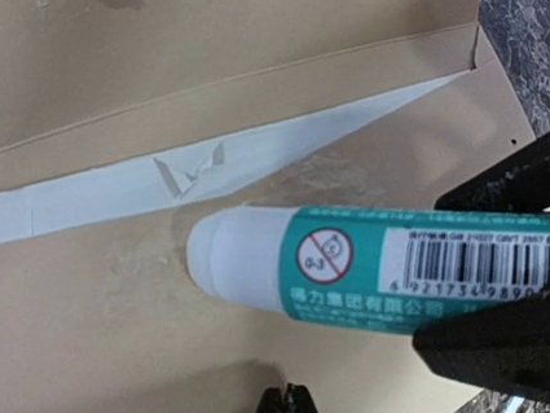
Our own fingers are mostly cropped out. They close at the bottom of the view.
Q: How far is the thin white strip located at <214, 167> beyond where the jaws currently end, along the gripper axis? (Unit: millimeters) A rough figure will do. Digits only.
A: 33
Q: The thin white strip located at <214, 167>: left or right of the hand?
A: left
Q: What is the distance that the fingertips are from the envelope? (Unit: millimeters) A rough figure will do. Digits only.
A: 90
Q: Compute the up-down displacement of the thin white strip located at <214, 167> from the gripper's pointing axis in the tool frame. (Unit: millimeters) A rough figure will do.
A: 45 up
